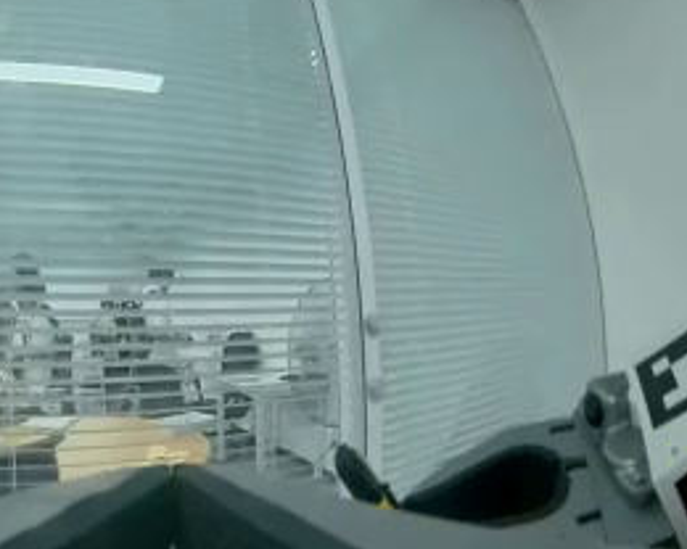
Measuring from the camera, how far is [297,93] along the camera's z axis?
2.215 ft

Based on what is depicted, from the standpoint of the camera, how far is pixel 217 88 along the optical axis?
582mm

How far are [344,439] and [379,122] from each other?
56.8cm

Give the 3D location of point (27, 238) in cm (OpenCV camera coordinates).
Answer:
(-37.8, -4.7, 38.1)

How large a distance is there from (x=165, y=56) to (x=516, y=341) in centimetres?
92.0

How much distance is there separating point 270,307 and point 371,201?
0.271 meters

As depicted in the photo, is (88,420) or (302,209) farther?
(302,209)

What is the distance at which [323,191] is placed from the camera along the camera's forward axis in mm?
671

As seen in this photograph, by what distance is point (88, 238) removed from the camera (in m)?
0.431

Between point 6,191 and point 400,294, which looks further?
point 400,294

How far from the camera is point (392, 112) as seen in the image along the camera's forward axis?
0.808 meters

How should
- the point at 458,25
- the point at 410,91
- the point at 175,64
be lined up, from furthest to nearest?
the point at 458,25, the point at 410,91, the point at 175,64

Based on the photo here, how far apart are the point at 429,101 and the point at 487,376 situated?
58.6 cm

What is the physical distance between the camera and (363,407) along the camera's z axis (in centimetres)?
65.6

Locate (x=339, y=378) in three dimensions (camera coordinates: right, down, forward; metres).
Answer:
(-0.001, 0.163, 0.643)

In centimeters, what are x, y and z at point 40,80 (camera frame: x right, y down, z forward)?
(-39.3, -28.5, 40.8)

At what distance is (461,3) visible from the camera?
112.5cm

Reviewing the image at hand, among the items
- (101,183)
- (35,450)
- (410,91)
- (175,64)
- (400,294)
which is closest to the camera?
(35,450)

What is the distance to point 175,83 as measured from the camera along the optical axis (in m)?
0.539

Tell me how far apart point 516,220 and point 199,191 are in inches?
31.23

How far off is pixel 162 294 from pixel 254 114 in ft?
1.087

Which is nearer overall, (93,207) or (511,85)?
(93,207)

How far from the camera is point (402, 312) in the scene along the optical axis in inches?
28.91
